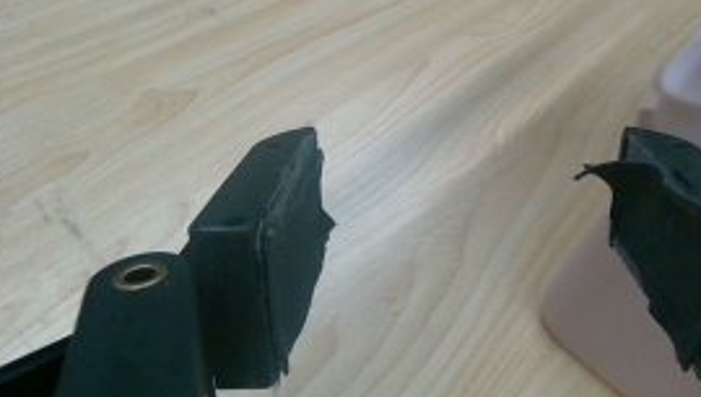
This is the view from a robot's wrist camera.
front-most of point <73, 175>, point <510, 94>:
Point <73, 175>.
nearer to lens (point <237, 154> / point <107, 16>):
Point <237, 154>.
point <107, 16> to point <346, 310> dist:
9.6 in.
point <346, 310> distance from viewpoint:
10.8 in.
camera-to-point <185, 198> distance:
11.9 in.
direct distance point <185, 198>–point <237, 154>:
1.5 in.
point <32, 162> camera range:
12.2 in.
